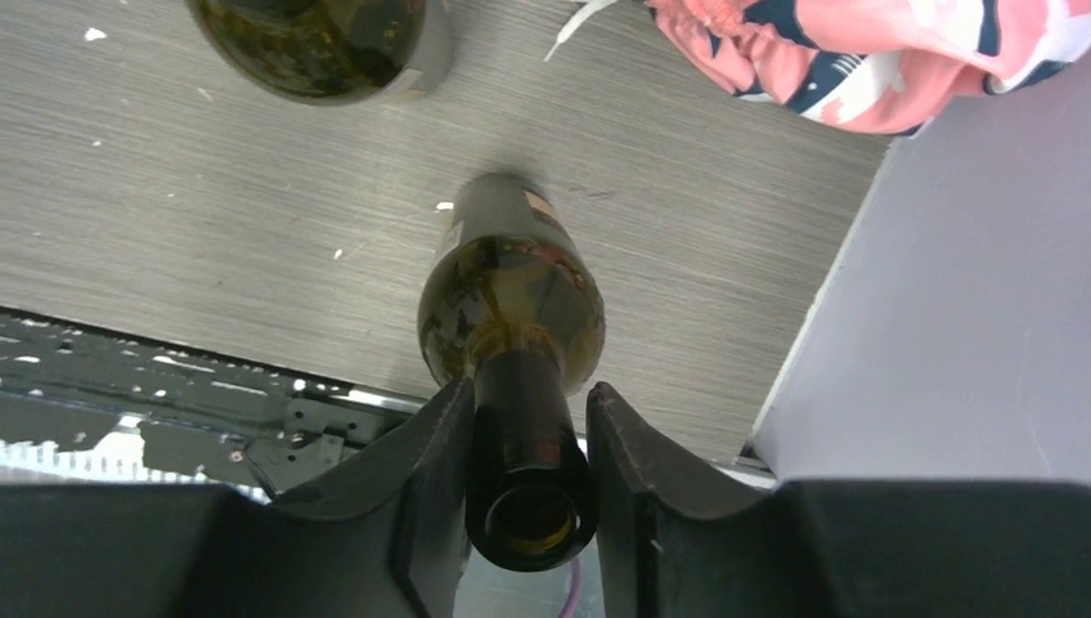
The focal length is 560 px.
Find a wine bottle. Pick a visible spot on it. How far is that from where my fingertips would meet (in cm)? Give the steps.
Where the fingertips would meet: at (527, 383), depth ~ 14.9 cm
Wine bottle: at (510, 314), depth ~ 18.9 cm
Forward = object depth - fingertip depth = 18.9 - 14.9 = 4.0 cm
Right of the fingertips ~ -0.7 cm
Down from the fingertips ~ -1.8 cm
Straight-line distance = sqrt(forward**2 + right**2 + down**2) = sqrt(4.0**2 + (-0.7)**2 + (-1.8)**2) = 4.4 cm
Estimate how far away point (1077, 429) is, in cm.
27.7
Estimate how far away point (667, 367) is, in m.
0.442
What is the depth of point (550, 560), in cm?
12.2
